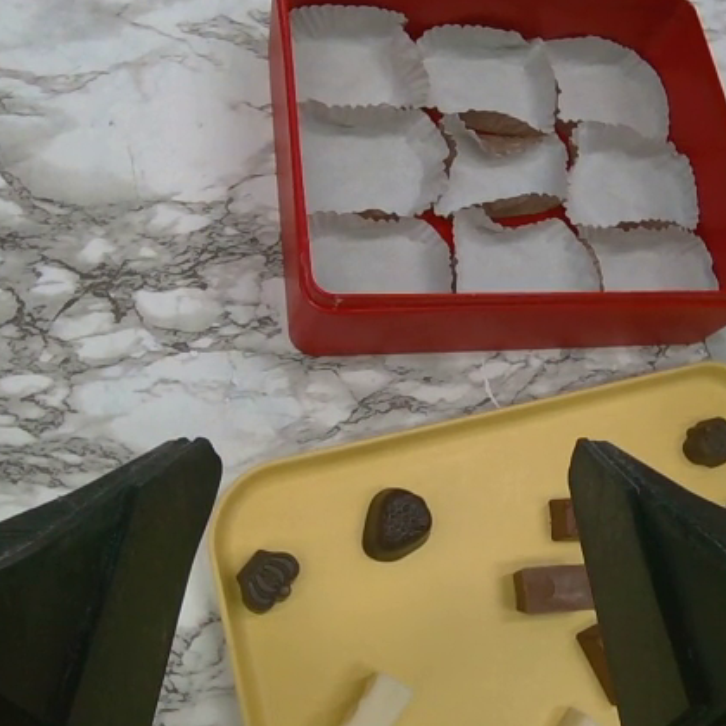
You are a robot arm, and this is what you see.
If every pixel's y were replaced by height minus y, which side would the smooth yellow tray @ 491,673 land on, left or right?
right

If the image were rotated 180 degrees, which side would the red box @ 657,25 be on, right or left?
left

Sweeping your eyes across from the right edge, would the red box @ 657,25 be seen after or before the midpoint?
before

